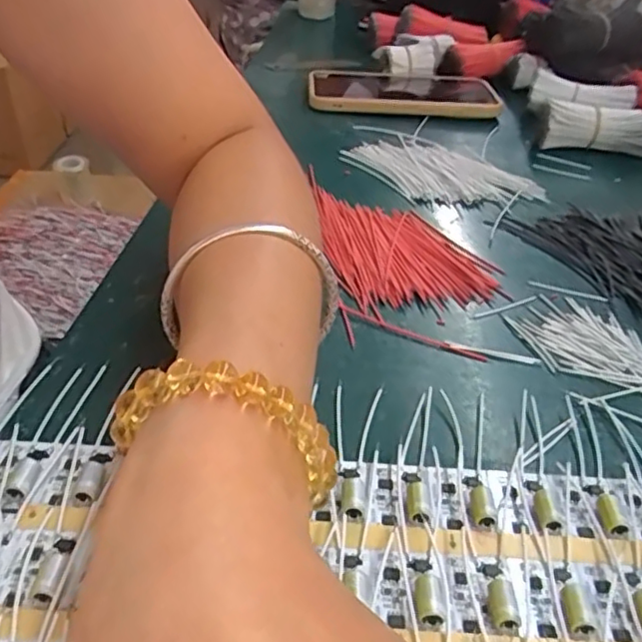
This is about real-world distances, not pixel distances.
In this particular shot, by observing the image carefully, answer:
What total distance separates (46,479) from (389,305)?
175 millimetres

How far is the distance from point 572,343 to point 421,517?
0.134 metres

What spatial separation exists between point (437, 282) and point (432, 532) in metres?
0.158

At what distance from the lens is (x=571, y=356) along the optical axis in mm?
293

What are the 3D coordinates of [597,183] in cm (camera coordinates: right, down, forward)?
(20.7, -10.3, 46.8)

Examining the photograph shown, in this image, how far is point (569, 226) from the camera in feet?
1.281

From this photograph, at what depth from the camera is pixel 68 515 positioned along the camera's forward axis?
0.684ft

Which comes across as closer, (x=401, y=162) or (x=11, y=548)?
(x=11, y=548)

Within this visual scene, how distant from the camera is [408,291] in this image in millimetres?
326

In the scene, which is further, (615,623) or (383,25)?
(383,25)

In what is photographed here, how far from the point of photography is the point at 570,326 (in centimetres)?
30.9

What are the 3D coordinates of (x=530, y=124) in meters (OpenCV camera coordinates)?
(0.180, -0.169, 0.538)

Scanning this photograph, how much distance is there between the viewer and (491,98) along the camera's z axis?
1.894ft

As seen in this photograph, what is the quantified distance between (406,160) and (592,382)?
0.236 meters

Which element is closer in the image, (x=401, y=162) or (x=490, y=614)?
(x=490, y=614)

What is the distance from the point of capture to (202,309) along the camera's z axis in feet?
0.727

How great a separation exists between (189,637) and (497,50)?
2.193ft

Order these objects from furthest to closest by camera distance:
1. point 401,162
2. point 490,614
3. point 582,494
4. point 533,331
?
1. point 401,162
2. point 533,331
3. point 582,494
4. point 490,614

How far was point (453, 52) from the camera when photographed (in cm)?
63.1

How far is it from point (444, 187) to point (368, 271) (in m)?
0.129

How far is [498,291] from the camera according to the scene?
0.332 metres

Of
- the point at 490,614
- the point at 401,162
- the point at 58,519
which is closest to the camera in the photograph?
the point at 490,614

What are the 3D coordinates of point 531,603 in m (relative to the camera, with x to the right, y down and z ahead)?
(0.064, 0.086, 0.193)
